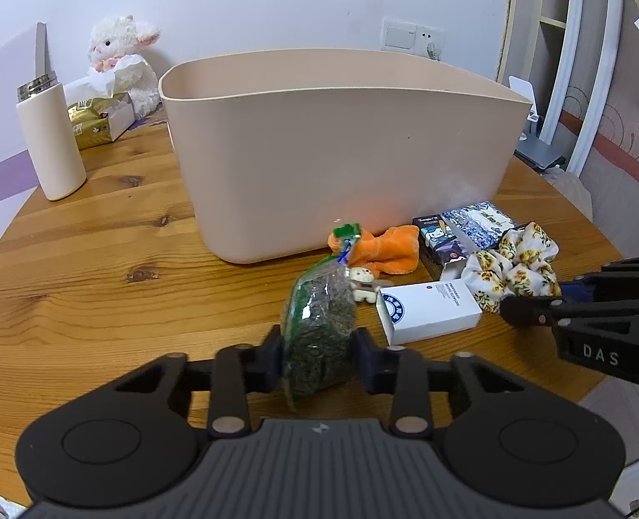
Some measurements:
Q1. Give me the depth of the spot at (156, 76).
Options: 12.5 centimetres | 32.5 centimetres | 20.2 centimetres | 52.5 centimetres
A1. 52.5 centimetres

Q2. Is it the spot at (143, 96) or the spot at (170, 166) that's farther from the camera?
Options: the spot at (170, 166) | the spot at (143, 96)
A2. the spot at (143, 96)

Q3. camera to the spot at (336, 84) distance pls
Options: 32.1 centimetres | 45.5 centimetres
A3. 32.1 centimetres

Q4. For this image, determine the depth of the spot at (138, 353).
Options: 7.5 centimetres | 5.2 centimetres | 10.8 centimetres | 15.4 centimetres
A4. 15.4 centimetres

